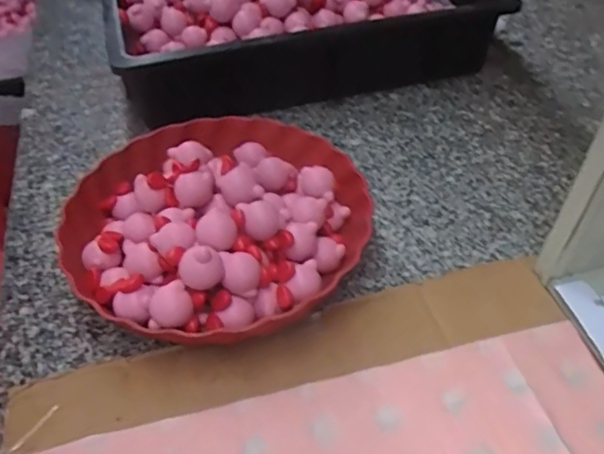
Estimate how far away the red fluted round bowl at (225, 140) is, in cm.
45.5
